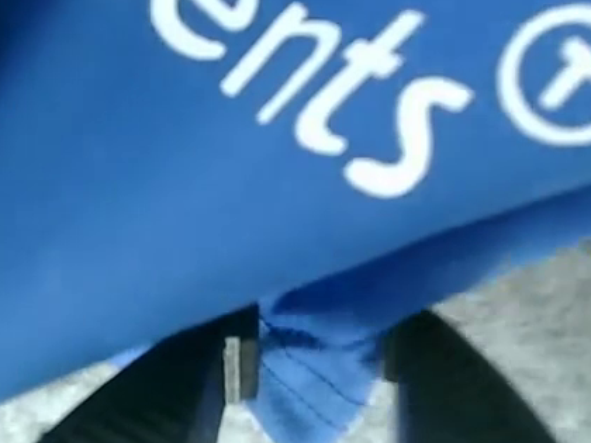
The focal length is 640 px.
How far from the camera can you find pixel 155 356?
4.42 inches

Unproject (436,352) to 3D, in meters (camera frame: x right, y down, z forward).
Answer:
(0.024, 0.022, 0.112)

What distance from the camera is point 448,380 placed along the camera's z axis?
0.104 metres

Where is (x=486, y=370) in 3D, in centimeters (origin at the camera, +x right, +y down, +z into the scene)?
(3.1, 2.4, 10.8)

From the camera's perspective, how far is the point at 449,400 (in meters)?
0.099

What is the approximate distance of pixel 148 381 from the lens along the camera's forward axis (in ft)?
0.346

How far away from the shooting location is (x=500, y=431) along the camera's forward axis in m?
0.093

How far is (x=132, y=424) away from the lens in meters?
0.096

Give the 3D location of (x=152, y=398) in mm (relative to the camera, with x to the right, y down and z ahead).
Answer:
(-23, 28, 102)

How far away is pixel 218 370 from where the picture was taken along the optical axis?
0.385 ft

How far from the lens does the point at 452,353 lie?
0.112m

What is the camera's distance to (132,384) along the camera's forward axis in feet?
0.342
